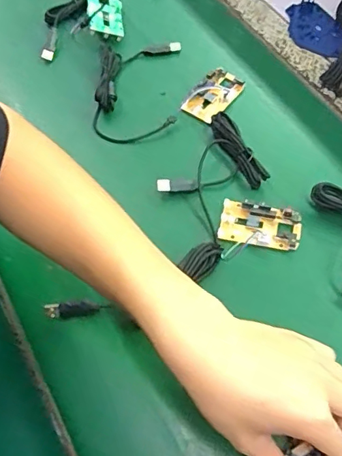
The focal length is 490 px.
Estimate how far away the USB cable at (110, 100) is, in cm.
56.7
